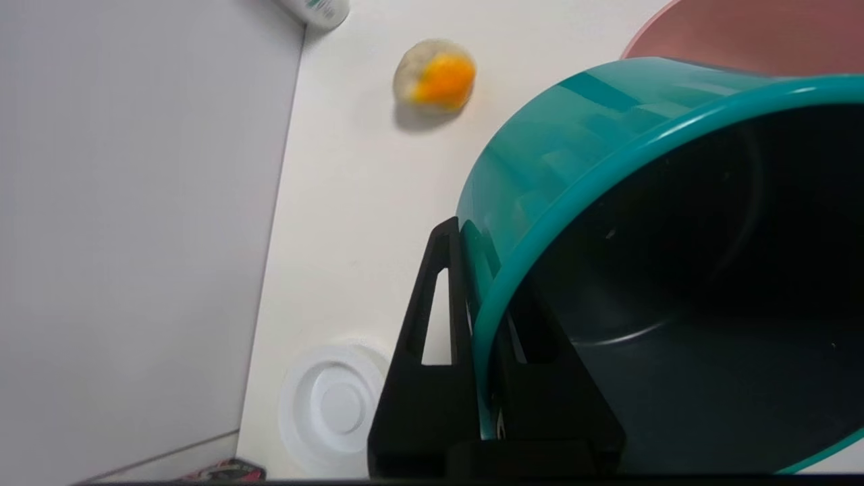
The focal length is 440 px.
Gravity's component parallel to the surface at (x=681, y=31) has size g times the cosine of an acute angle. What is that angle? 35 degrees
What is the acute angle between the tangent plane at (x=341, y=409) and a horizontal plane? 8 degrees
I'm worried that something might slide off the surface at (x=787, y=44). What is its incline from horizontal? 54 degrees
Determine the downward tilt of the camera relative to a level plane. 66 degrees
